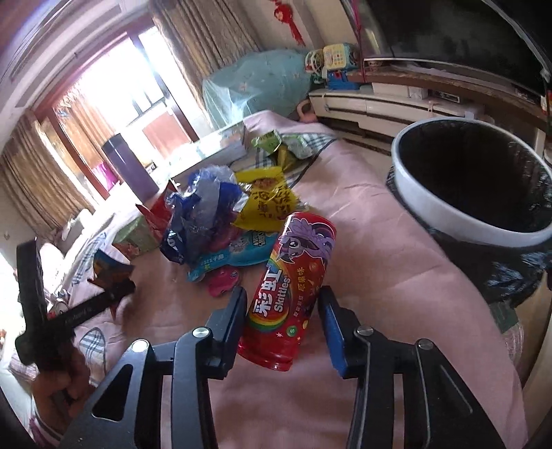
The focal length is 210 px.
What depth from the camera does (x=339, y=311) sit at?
0.090 metres

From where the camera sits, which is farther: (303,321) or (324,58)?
(324,58)

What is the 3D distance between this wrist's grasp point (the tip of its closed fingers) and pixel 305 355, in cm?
4.1

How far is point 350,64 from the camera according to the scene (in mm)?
958

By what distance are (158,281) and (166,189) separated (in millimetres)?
109

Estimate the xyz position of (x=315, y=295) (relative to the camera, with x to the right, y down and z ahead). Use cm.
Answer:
(1.9, 3.1, 10.7)

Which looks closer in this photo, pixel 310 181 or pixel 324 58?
pixel 310 181

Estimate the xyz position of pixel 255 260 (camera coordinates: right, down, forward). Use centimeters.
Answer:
(-2.0, 1.9, 17.0)

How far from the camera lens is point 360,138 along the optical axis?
121.2 centimetres

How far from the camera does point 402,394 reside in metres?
0.073

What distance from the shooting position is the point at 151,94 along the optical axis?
2.518 meters

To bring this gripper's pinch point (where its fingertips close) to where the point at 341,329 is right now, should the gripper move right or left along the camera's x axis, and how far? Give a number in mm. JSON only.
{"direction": "right", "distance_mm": 24}

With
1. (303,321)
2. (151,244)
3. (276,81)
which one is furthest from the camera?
(276,81)

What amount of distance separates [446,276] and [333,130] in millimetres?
1582

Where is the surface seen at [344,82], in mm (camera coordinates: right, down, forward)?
(411, -989, 1048)

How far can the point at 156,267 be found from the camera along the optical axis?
0.794 ft

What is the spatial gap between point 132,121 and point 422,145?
4.054 m

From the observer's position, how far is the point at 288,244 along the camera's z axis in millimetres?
113

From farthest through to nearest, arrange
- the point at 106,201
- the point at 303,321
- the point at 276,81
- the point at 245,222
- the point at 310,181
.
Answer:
the point at 106,201 → the point at 276,81 → the point at 310,181 → the point at 245,222 → the point at 303,321

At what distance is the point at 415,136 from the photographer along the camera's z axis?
0.191 m

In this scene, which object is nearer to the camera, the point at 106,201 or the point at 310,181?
the point at 310,181

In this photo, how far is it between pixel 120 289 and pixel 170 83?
254.4 cm

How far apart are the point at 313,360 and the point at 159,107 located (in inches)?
158.33

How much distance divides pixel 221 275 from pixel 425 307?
0.525ft

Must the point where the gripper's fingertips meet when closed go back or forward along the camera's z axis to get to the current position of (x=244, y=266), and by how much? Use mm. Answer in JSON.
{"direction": "forward", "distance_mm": 50}

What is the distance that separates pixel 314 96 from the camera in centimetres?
130.7

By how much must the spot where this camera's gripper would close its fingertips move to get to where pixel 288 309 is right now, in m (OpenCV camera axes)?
(0.003, -0.002, -0.032)
